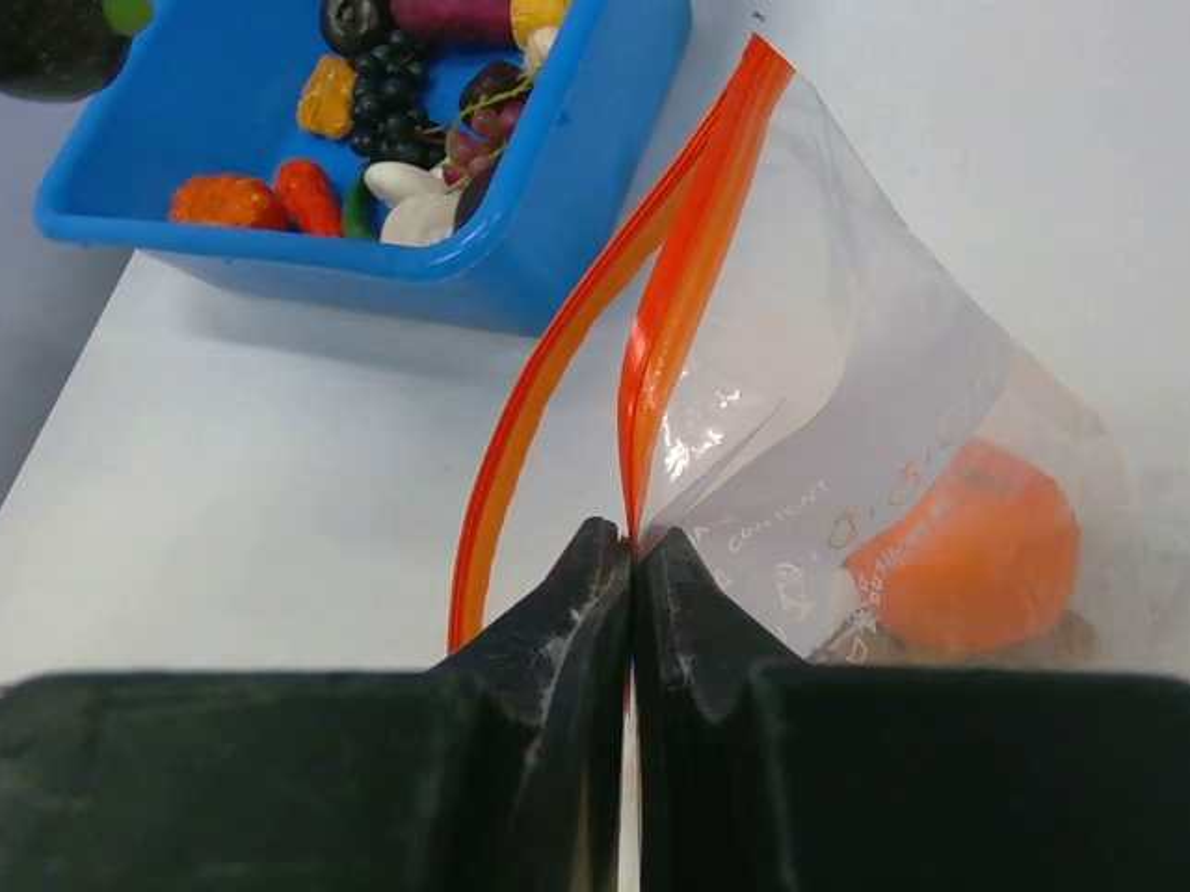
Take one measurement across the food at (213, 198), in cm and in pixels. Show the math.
Real span ≈ 7.4 cm
Edges: (174, 196), (282, 204)
Span in pixels = √((282 - 174)² + (204 - 196)²) = 108 px
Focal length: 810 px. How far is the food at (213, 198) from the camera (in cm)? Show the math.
Distance = focal length · real span / span in pixels = 810 · 7.4 / 108 = 55.5 cm
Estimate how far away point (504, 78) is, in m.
0.509
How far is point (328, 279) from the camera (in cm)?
47.1
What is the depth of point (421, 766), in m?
0.039
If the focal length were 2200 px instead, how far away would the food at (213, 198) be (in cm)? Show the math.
Distance = focal length · real span / span in pixels = 2200 · 7.4 / 108 = 150.7 cm
